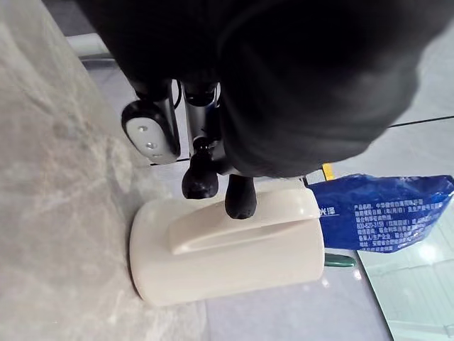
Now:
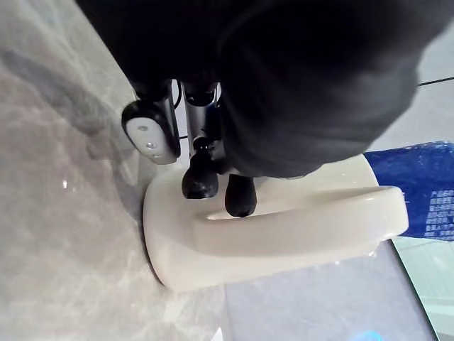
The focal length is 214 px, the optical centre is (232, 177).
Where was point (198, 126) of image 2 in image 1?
on the gripper
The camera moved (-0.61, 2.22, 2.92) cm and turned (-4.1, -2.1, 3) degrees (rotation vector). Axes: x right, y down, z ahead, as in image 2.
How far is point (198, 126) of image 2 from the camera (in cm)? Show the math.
Match in image 1: it moves with the camera, so can't triangulate
Depth ≈ 11.0 cm
